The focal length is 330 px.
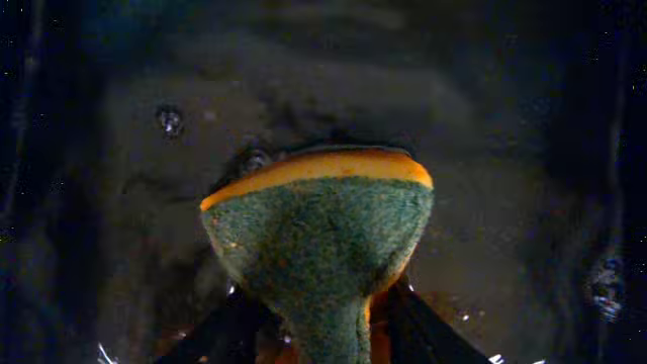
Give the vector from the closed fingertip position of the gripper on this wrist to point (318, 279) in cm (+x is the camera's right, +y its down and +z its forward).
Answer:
(0.0, -0.9, -1.3)

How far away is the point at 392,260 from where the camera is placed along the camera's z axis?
0.274 feet

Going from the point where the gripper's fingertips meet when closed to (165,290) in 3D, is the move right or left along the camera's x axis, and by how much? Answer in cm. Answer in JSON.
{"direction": "left", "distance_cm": 4.4}

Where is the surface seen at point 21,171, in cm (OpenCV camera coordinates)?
(-8.4, -0.3, 9.1)

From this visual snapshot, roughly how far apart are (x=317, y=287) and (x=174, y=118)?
0.199 ft

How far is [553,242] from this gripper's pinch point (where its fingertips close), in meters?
0.070

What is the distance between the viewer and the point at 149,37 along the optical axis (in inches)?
3.60

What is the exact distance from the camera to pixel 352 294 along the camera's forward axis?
83 mm

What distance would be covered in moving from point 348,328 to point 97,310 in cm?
7.1

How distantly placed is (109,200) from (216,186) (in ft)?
0.101

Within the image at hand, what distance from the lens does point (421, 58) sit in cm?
9.4

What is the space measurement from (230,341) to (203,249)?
0.107 ft

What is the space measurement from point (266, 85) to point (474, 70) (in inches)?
2.36

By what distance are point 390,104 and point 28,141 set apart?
0.102 meters

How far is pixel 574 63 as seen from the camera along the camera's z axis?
9.6cm

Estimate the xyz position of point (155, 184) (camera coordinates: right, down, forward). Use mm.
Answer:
(-47, 1, 91)

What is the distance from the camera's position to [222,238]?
87mm

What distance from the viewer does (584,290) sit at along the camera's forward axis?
3.78 inches

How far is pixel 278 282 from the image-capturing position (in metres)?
0.084

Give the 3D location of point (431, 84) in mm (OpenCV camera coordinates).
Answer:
(30, -28, 93)

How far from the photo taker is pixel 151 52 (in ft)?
0.300
